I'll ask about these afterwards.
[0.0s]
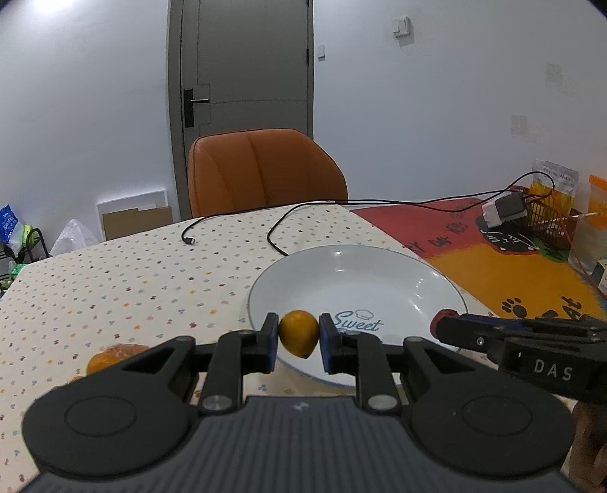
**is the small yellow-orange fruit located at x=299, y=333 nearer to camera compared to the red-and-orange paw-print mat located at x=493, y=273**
yes

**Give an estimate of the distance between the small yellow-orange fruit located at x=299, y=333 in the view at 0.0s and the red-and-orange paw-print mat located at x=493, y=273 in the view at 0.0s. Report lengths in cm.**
~37.9 cm

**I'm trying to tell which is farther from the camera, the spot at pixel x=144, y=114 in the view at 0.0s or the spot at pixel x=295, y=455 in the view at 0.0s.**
The spot at pixel x=144, y=114 in the view at 0.0s.

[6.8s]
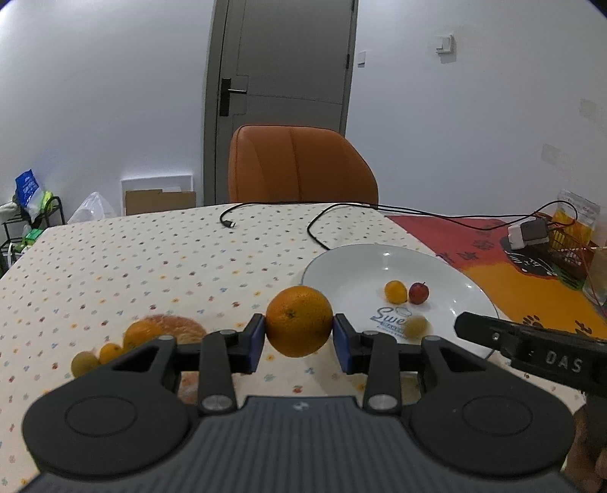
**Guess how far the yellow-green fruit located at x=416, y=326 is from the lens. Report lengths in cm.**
Maybe 23.8 cm.

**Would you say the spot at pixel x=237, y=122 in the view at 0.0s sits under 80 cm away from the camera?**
no

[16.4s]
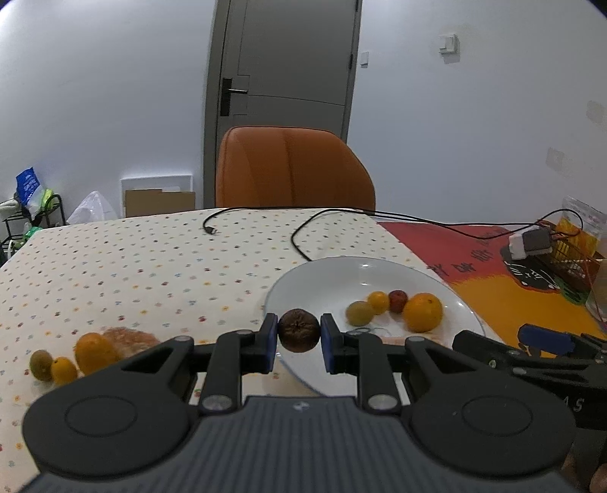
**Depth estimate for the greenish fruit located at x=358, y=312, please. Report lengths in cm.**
Somewhere near 26.4 cm.

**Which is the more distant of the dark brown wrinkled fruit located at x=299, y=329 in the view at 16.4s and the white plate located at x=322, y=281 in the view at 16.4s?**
The white plate, I'd say.

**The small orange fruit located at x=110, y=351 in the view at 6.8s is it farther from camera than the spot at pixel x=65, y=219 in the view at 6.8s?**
no

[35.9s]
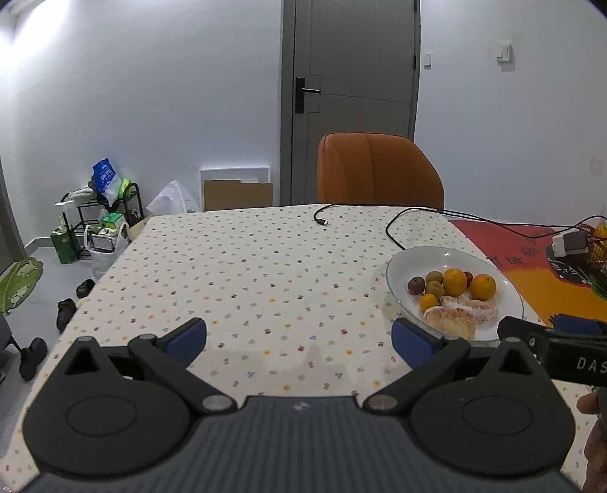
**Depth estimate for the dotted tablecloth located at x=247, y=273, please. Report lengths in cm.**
Roughly 42.1 cm.

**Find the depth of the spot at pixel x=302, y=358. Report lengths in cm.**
Somewhere near 28.8 cm.

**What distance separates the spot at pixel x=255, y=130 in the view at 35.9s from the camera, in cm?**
About 164.1 cm from the camera.

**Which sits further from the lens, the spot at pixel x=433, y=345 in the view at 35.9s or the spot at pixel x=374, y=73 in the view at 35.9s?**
My answer is the spot at pixel x=374, y=73 in the view at 35.9s.

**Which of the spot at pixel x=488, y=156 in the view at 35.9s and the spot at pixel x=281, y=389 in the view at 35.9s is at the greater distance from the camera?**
It's the spot at pixel x=488, y=156 in the view at 35.9s.

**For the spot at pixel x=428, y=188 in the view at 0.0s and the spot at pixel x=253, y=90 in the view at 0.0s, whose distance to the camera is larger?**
The spot at pixel x=253, y=90 in the view at 0.0s is further.

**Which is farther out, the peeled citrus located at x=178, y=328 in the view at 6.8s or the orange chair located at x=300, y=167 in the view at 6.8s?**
It's the orange chair.

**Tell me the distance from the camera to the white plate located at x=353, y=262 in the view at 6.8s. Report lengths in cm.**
I'd say 33.1 cm.

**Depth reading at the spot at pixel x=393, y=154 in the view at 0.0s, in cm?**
It's roughly 112.9 cm from the lens.

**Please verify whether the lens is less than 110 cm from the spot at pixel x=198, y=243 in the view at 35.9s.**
yes

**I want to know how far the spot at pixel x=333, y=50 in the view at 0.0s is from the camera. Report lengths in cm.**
I'd estimate 129.6 cm.

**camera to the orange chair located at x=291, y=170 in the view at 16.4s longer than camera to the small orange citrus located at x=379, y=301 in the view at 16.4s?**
yes

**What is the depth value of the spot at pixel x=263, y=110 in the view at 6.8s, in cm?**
I'd say 152.6 cm.

